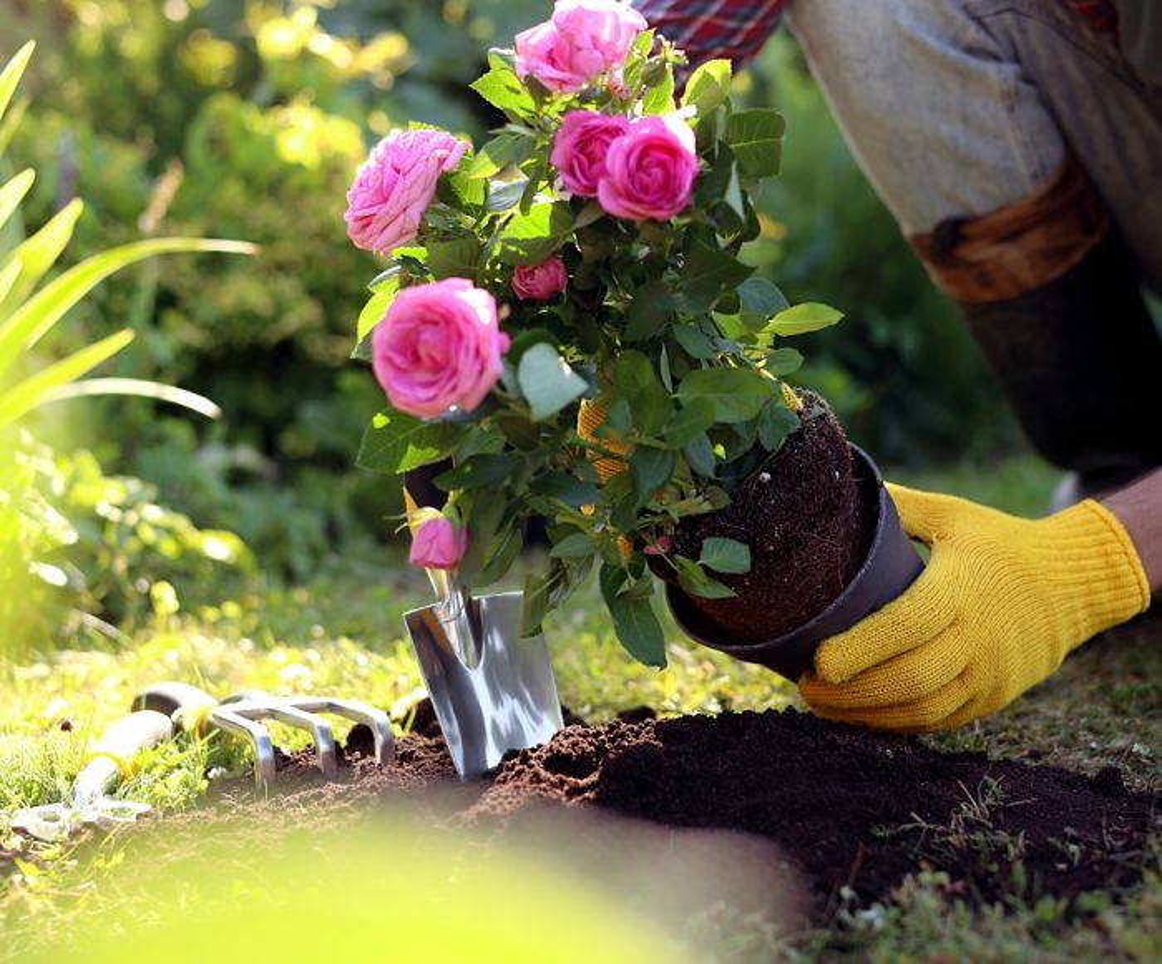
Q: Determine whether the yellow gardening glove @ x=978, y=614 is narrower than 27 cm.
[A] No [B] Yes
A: B
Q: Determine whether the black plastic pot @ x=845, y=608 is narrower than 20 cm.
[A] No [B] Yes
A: B
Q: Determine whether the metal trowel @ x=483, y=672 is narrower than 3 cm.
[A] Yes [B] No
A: B
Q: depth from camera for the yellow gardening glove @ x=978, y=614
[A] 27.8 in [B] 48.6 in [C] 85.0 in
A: B
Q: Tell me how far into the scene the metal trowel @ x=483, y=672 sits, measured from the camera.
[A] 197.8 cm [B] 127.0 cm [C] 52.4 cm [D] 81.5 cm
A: B
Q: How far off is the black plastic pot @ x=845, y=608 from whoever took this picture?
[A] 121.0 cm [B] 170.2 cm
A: A
